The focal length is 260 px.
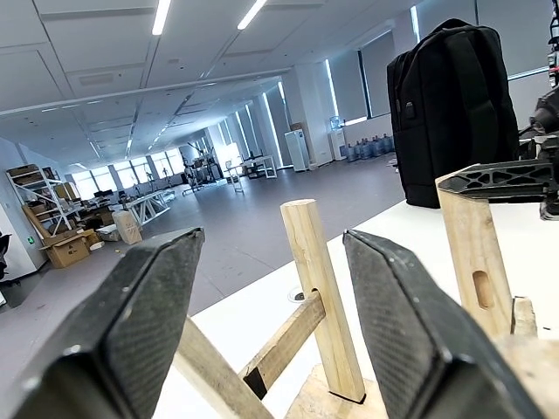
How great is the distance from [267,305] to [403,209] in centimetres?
53.0

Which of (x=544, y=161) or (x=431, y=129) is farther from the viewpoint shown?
(x=431, y=129)

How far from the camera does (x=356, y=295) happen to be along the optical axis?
9.0 centimetres

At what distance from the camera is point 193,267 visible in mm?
92

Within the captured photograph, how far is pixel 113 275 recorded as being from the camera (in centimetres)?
6.2

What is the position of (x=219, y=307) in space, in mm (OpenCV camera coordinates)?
(-125, 179, 559)

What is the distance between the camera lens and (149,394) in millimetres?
62

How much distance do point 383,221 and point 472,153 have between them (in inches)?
10.38

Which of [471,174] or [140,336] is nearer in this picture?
[140,336]

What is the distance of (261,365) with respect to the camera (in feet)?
0.61

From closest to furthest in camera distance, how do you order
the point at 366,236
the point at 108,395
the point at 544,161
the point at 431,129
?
1. the point at 108,395
2. the point at 366,236
3. the point at 544,161
4. the point at 431,129

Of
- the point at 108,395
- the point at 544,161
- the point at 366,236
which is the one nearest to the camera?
the point at 108,395

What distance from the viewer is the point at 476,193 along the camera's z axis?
21.6cm

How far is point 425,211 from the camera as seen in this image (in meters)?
0.75

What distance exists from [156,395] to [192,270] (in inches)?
1.47

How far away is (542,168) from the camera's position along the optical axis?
193 millimetres

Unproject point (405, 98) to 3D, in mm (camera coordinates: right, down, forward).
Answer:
(323, -318, 675)

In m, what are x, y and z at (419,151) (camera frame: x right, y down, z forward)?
(0.374, -0.190, 0.703)

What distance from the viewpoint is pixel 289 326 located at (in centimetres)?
20.9

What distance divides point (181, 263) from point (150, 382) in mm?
32

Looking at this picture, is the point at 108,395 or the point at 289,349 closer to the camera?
the point at 108,395
